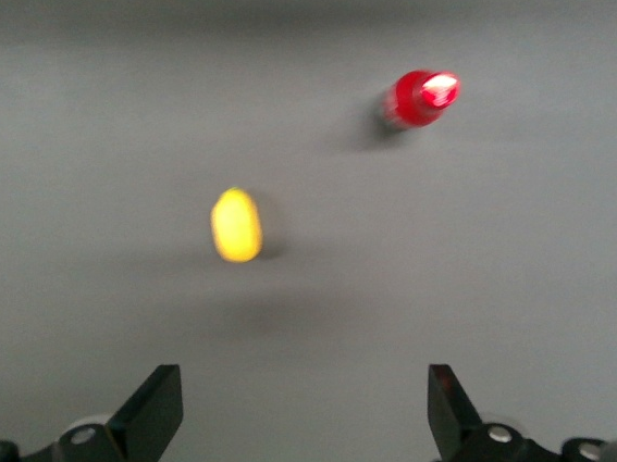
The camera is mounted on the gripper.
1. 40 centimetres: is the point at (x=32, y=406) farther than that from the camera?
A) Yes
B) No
A)
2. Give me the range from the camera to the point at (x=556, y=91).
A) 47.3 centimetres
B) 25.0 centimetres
A)
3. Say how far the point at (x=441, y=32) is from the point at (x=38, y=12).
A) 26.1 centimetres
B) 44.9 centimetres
B)
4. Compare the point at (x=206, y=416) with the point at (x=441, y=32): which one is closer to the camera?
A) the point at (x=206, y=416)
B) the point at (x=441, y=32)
B)
